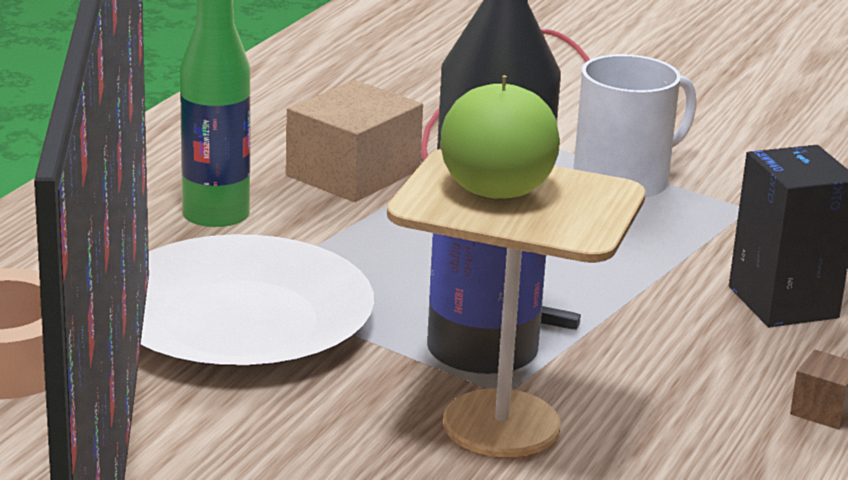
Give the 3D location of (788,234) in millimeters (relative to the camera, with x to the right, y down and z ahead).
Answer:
(288, -4, 1503)

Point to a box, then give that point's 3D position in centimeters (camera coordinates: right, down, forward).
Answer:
[353, 140], at (-6.3, -8.8, 168.6)

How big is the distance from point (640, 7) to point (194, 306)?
2.860ft

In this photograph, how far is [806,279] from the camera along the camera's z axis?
5.017 ft

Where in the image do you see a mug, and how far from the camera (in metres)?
[631,119], 1.707 metres

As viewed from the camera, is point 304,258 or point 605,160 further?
point 605,160

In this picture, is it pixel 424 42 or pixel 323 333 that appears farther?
pixel 424 42

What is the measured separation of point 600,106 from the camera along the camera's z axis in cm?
171.3

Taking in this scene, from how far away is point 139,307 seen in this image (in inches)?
48.91

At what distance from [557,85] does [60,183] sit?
67.1 centimetres

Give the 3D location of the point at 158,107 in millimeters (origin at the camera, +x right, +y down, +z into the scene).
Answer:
(-263, -131, 1884)

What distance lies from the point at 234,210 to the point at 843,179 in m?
0.52

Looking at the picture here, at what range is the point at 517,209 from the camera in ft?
4.23

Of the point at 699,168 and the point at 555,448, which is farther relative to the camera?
the point at 699,168

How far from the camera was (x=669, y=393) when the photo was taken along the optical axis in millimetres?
1443

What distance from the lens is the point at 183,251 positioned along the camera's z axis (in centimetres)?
157.1

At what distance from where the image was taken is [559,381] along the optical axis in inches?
57.14

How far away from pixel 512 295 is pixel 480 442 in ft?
0.36

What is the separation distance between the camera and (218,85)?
62.84 inches
